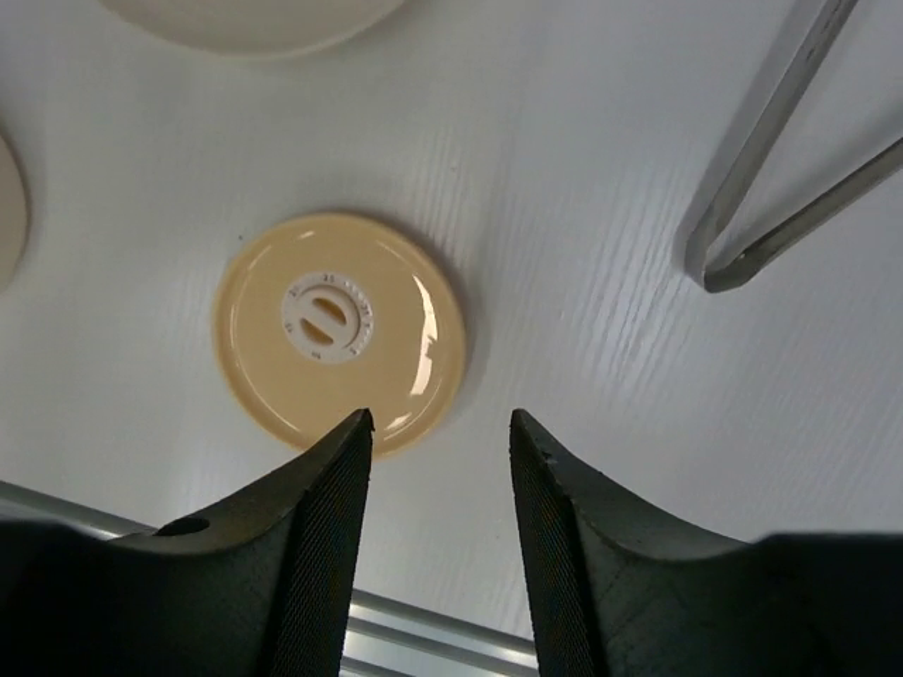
**If the cream plate at [223, 27] were pushed a little toward the right edge of the frame, would it get farther from the centre?**
no

**Would telling the robot to swing its gripper leftward in the camera frame send it away from it or toward it, with respect to the tan disc lid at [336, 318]?**
toward it

